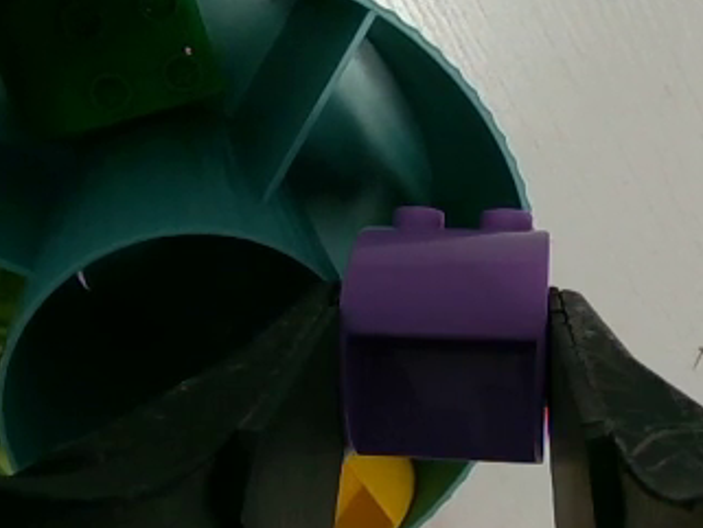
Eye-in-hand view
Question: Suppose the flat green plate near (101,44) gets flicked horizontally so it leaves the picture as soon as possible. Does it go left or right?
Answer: left

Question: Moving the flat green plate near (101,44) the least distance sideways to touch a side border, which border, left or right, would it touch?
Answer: left

